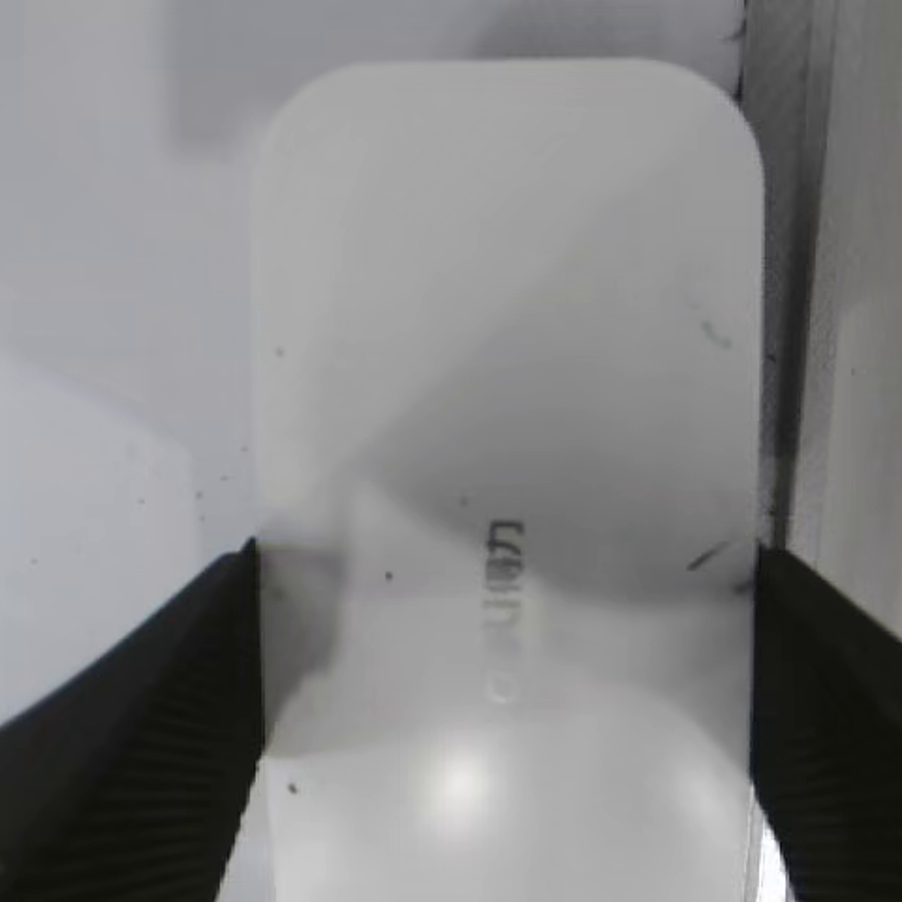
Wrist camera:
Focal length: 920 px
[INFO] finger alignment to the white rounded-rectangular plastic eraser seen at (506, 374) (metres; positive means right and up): 0.001, 0.033
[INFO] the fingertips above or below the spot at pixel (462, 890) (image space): above
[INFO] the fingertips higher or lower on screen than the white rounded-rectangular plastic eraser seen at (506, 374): lower
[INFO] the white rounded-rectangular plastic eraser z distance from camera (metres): 0.107
